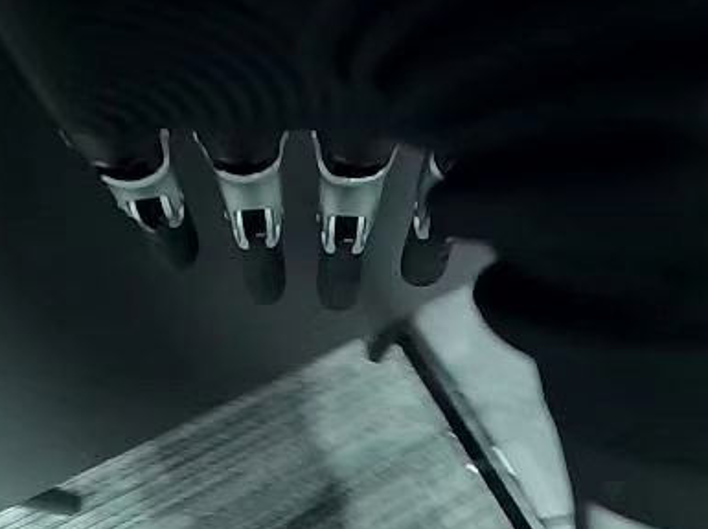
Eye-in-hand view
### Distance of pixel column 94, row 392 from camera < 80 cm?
yes

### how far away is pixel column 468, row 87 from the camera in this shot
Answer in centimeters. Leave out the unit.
6.5

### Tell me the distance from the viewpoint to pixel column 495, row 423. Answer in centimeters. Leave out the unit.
66.7

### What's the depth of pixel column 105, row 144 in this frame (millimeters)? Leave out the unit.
98

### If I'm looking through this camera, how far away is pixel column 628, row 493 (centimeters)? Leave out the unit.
7.9

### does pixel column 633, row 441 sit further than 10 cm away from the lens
no

